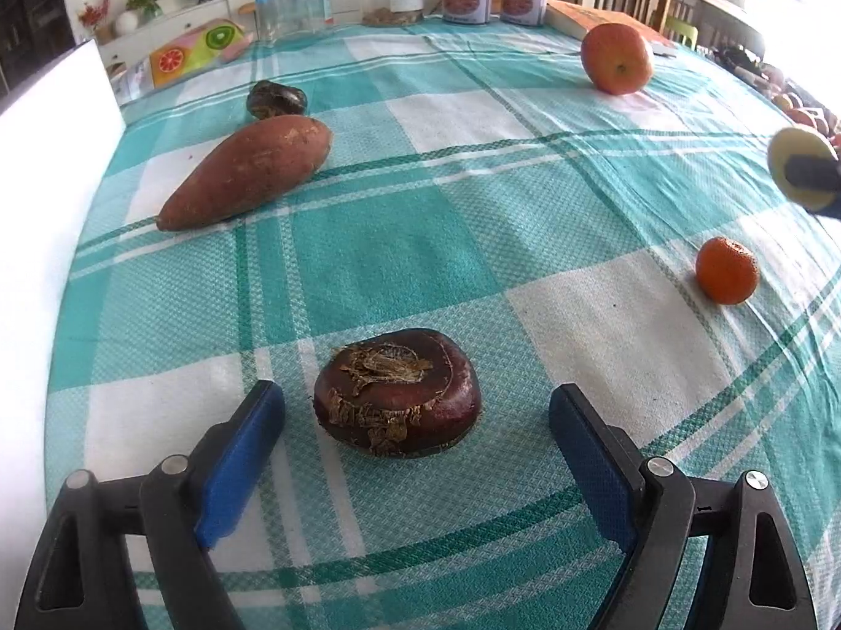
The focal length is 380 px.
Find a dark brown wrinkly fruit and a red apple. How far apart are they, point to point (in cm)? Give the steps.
Dark brown wrinkly fruit: at (403, 393), depth ~ 9.1 cm
Red apple: at (618, 60), depth ~ 23.8 cm
Offset across the image ~ 27.2 cm
Depth offset = 23.8 - 9.1 = 14.7 cm
Total distance = sqrt(offset across the image**2 + depth offset**2) = sqrt(27.2**2 + 14.7**2) = 30.9 cm
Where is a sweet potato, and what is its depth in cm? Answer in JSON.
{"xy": [263, 160], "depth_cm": 14.8}
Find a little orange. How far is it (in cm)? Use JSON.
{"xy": [727, 271], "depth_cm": 12.3}
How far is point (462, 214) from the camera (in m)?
0.165
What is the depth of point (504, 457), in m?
0.104
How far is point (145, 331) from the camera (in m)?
0.128
